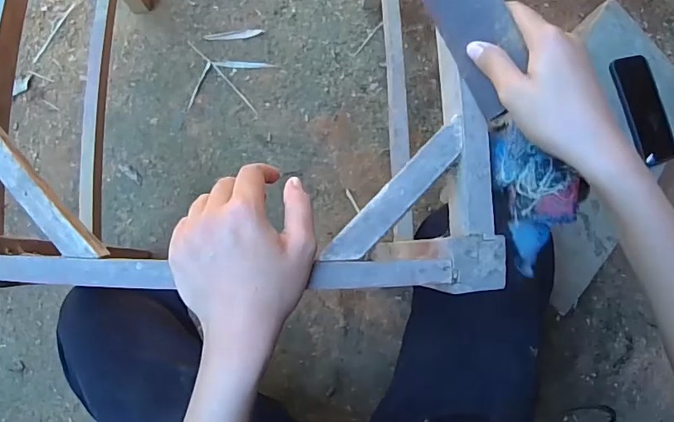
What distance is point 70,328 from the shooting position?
1.653 ft

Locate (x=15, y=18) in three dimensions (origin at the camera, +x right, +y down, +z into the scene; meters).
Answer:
(-0.264, -0.150, 0.334)

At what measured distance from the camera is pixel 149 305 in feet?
1.665

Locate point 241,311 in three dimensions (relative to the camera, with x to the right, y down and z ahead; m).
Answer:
(-0.055, 0.058, 0.287)

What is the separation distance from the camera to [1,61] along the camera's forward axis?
1.050ft

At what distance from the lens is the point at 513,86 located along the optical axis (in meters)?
0.279

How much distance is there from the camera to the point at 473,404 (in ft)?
1.509

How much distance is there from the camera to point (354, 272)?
0.327 metres

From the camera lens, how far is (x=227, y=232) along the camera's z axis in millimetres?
288

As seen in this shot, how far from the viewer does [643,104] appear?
0.686 metres

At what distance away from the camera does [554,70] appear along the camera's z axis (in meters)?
0.267

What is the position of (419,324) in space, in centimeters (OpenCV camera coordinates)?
(8.4, 11.7, 51.2)
